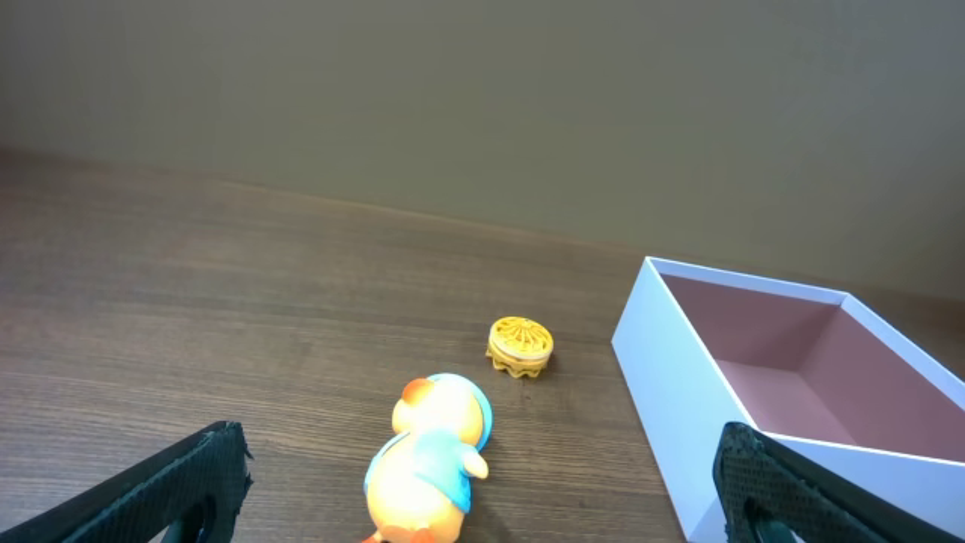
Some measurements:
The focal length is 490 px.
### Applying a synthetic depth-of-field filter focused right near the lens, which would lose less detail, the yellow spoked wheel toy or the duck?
the duck

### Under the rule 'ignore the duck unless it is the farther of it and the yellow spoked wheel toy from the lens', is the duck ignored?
yes

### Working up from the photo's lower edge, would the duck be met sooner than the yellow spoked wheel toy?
yes

